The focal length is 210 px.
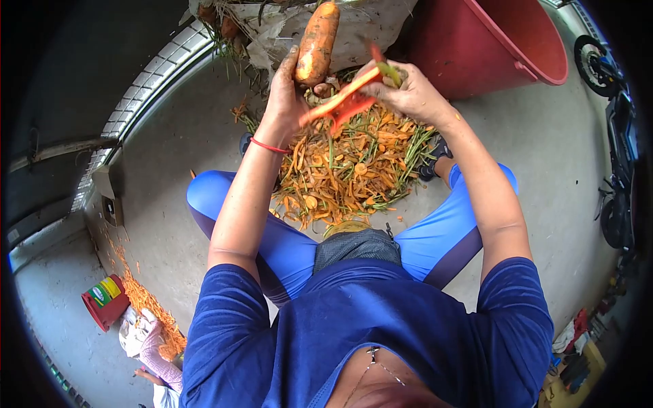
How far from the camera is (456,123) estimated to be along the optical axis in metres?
0.22

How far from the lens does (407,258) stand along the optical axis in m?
0.43

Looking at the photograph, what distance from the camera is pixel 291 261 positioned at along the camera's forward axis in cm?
42.0

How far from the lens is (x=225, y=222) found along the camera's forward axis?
27.7cm

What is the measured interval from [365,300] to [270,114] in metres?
0.27

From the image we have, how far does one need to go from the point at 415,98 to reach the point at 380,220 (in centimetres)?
67.1

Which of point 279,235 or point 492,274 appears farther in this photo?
point 279,235

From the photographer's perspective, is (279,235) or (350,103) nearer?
(350,103)

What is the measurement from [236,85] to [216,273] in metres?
0.81

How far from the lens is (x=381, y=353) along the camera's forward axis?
161mm

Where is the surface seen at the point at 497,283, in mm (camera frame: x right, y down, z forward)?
(211, 98, 182)

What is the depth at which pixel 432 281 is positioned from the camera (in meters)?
0.39

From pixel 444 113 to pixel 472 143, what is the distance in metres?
0.06

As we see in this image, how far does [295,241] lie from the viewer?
1.487ft

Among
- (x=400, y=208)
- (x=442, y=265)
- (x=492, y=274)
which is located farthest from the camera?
(x=400, y=208)

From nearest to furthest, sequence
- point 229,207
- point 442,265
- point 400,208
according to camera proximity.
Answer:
1. point 229,207
2. point 442,265
3. point 400,208

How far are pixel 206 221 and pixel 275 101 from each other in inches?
8.83

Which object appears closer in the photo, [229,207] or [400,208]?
[229,207]

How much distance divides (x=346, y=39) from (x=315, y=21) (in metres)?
0.23

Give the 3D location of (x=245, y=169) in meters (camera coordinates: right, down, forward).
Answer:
(-0.114, -0.049, 0.275)

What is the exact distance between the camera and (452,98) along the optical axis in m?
0.66

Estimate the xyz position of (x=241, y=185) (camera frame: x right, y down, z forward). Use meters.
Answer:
(-0.122, -0.027, 0.277)

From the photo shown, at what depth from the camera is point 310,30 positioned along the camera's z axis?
214mm
